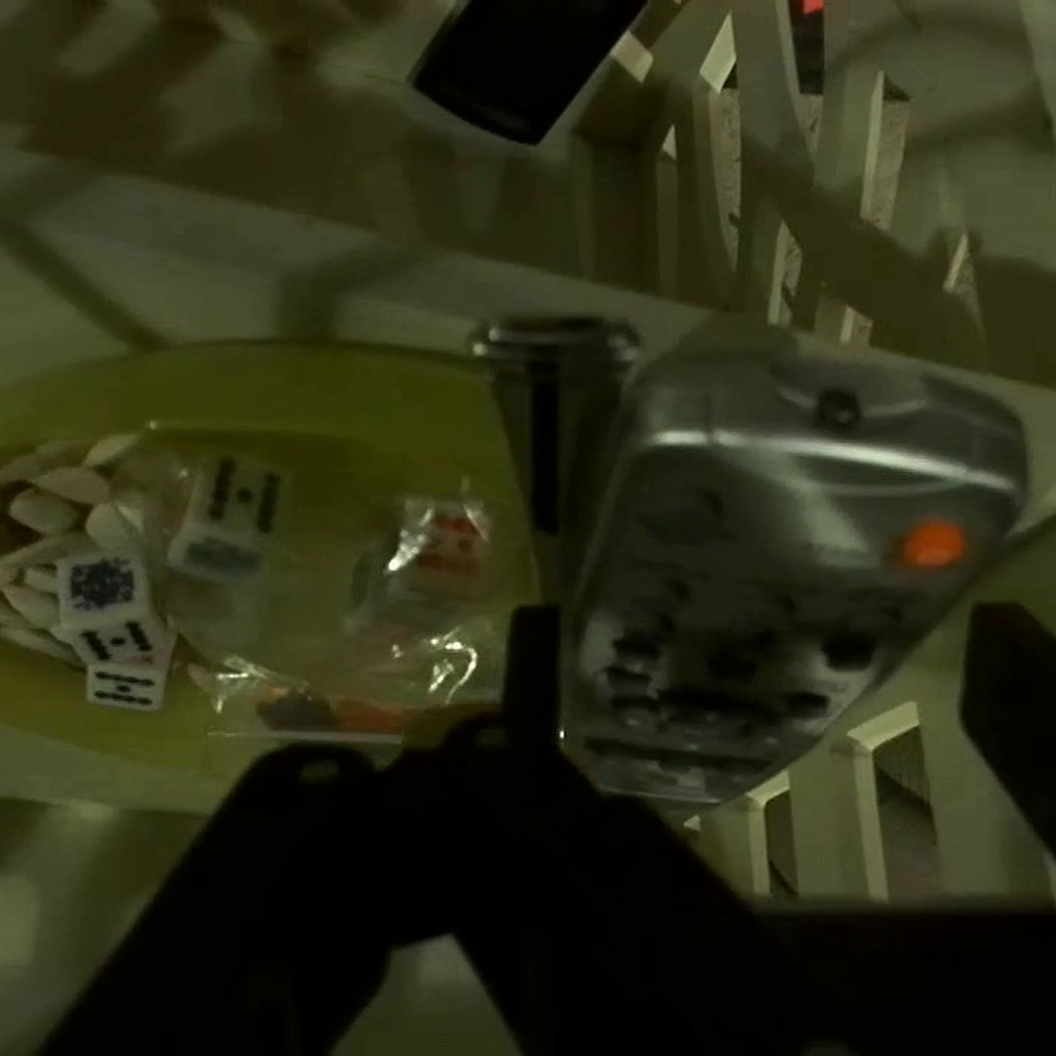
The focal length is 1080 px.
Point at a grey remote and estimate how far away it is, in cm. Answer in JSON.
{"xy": [817, 478], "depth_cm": 11.8}
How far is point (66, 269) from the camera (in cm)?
14.3
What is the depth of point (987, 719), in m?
0.158
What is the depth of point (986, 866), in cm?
21.4
